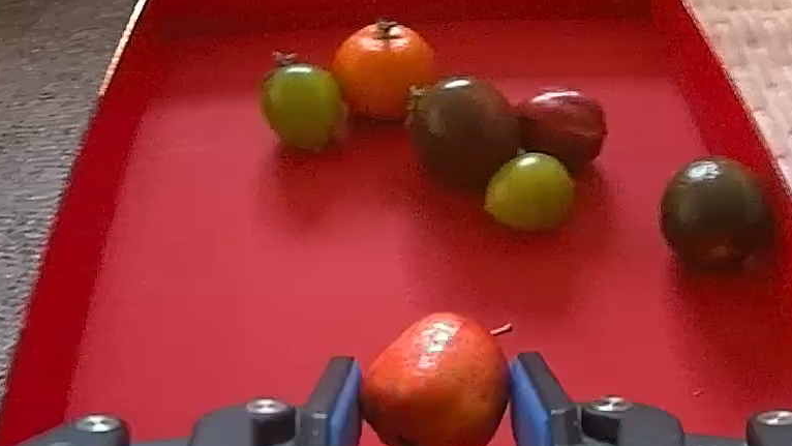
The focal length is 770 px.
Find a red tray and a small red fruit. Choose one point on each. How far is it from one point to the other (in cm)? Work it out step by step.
Red tray: pixel (213, 294), depth ≈ 24.9 cm
Small red fruit: pixel (437, 390), depth ≈ 13.8 cm
Difference across the image ≈ 7.4 cm
Depth difference = 24.9 - 13.8 = 11.1 cm
Distance = √(difference across the image² + depth difference²) = √(7.4² + 11.1²) = 13.3 cm
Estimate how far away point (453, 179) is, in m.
0.267
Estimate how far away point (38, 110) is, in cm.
33.6
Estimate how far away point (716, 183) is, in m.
0.237
